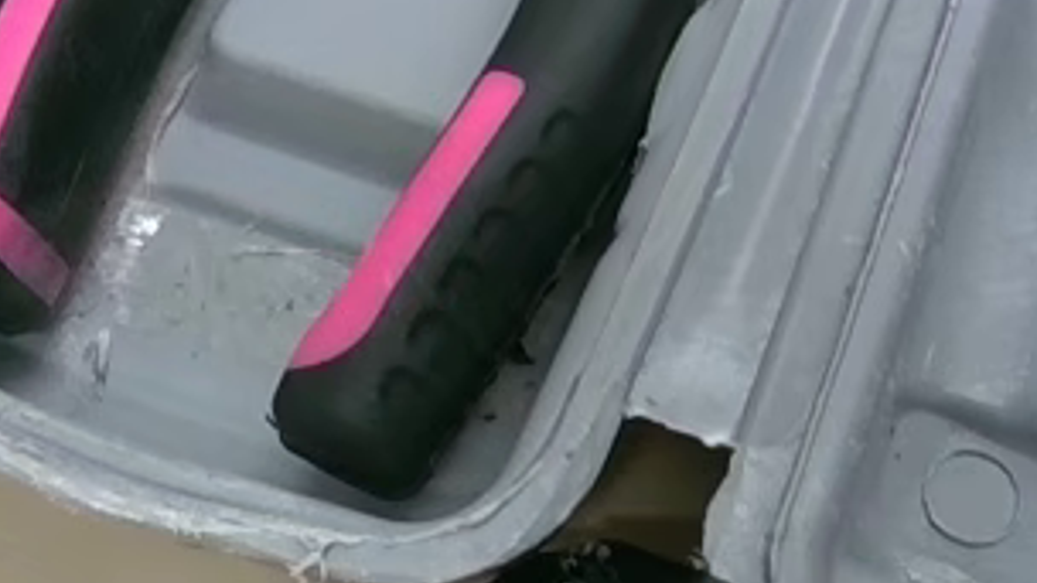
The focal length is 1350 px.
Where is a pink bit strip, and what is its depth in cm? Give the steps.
Pixel: (353, 311)
Opposite edges: (314, 367), (512, 77)
Span in the image = √((512 - 314)² + (367 - 77)²) = 351 px
Real span ≈ 2.7 cm
Distance = focal length · real span / span in the image = 1350 · 2.7 / 351 = 10.4 cm
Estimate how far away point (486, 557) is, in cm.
9.0
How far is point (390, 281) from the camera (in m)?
0.10
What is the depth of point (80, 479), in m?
0.09
